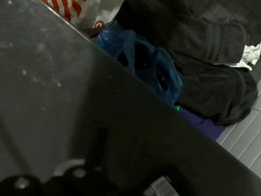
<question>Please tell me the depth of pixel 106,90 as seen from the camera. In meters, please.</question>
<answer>0.240 m</answer>
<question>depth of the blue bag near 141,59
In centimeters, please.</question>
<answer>94.9 cm</answer>
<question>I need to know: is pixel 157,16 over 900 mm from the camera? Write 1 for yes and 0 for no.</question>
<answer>1</answer>
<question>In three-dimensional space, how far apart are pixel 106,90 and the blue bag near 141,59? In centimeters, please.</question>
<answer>71.9 cm</answer>
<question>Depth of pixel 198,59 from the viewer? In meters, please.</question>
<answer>1.143 m</answer>
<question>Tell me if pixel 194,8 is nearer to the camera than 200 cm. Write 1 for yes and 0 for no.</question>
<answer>1</answer>
